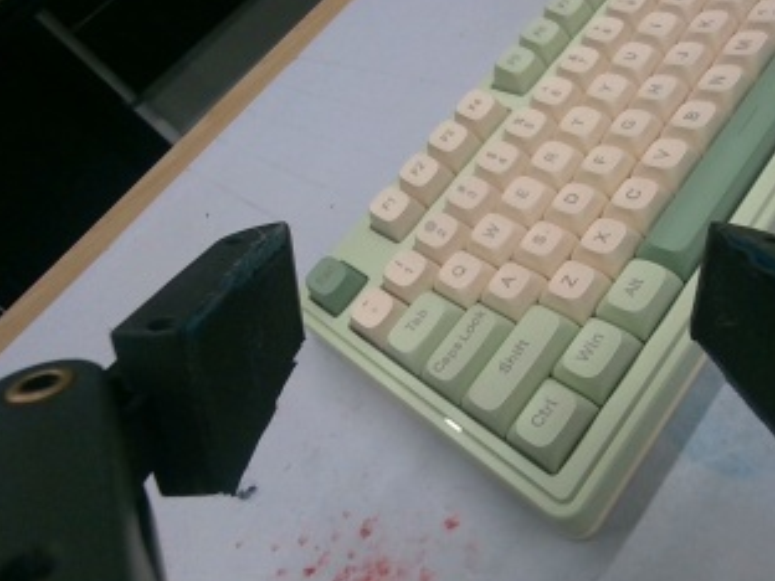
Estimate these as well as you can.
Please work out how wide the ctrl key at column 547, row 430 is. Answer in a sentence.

Width-wise, the ctrl key at column 547, row 430 comes in at 16 millimetres.

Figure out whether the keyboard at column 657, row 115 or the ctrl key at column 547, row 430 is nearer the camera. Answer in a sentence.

Of the ctrl key at column 547, row 430 and the keyboard at column 657, row 115, the shallower in depth is the ctrl key.

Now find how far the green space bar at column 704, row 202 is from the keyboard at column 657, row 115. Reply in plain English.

Straight-line distance, the keyboard at column 657, row 115 to the green space bar at column 704, row 202: 47 millimetres.

